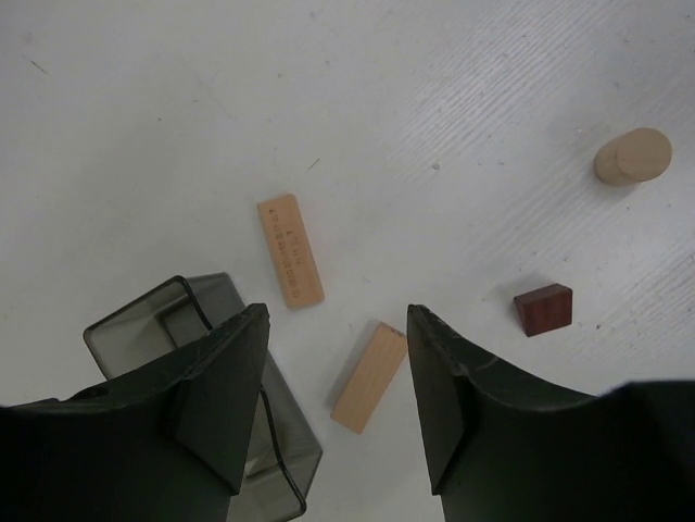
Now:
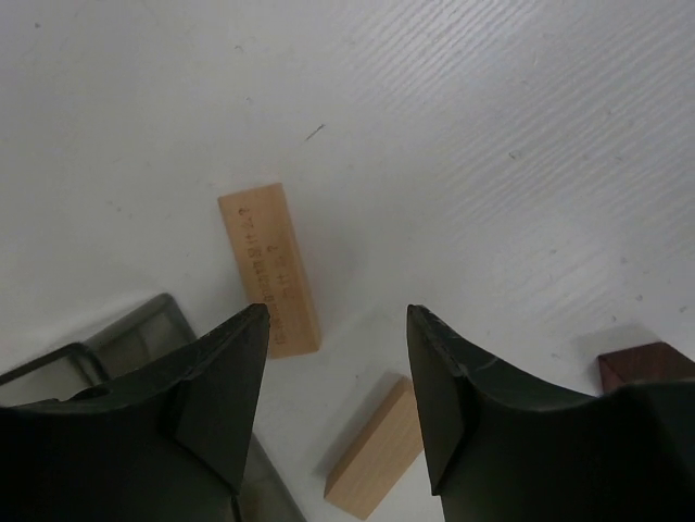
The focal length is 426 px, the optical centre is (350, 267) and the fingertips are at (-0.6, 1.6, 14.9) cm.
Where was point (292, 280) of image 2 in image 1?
[302, 253]
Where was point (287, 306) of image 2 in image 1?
[299, 270]
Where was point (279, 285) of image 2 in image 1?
[294, 256]
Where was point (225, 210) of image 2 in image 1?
[260, 210]
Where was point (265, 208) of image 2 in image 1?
[285, 209]
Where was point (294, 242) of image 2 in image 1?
[303, 230]
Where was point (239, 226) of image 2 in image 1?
[269, 220]
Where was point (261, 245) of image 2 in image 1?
[282, 231]
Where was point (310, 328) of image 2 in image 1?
[315, 287]
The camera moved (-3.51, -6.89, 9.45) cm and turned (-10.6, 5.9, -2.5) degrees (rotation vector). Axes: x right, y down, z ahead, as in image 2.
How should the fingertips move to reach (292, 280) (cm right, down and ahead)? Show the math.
Match in image 1: (302, 253)
Lens distortion: small
Without the rotation = (302, 253) rotated by (10.6, -5.9, 2.5) degrees = (258, 169)
Parallax in y = 169 - 280 = -111 px
Pixels from centre = 169 - 267 = -98 px
Depth = (focal length * move down - pixels from centre * move ahead) / parallax = (426 * (-6.89) - (-98) * 9.45) / (-111) = (-2935.14 - (-926.1)) / (-111) = -2009.04 / (-111) = 18.1 cm
Right of the camera = (x - centre x) * depth / focal length = (292 - 350) * 18.1 / 426 = -2.5 cm
Down from the camera = (y - centre y) * depth / focal length = (280 - 267) * 18.1 / 426 = 0.6 cm
Offset = (right, down, depth) - fingertips = (-2.5, 0.6, 18.1) - (-0.6, 1.6, 14.9) = (-1.9, -1.0, 3.2) cm
Between the fingers? no
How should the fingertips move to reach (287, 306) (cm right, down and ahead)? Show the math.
Match in image 1: (299, 270)
Lens distortion: small
Without the rotation = (299, 270) rotated by (10.6, -5.9, 2.5) degrees = (254, 186)
Parallax in y = 186 - 306 = -120 px
Pixels from centre = 186 - 267 = -81 px
Depth = (focal length * move down - pixels from centre * move ahead) / parallax = (426 * (-6.89) - (-81) * 9.45) / (-120) = (-2935.14 - (-765.45)) / (-120) = -2169.69 / (-120) = 18.1 cm
Right of the camera = (x - centre x) * depth / focal length = (287 - 350) * 18.1 / 426 = -2.7 cm
Down from the camera = (y - centre y) * depth / focal length = (306 - 267) * 18.1 / 426 = 1.7 cm
Offset = (right, down, depth) - fingertips = (-2.7, 1.7, 18.1) - (-0.6, 1.6, 14.9) = (-2.1, 0.1, 3.2) cm
Between the fingers? no
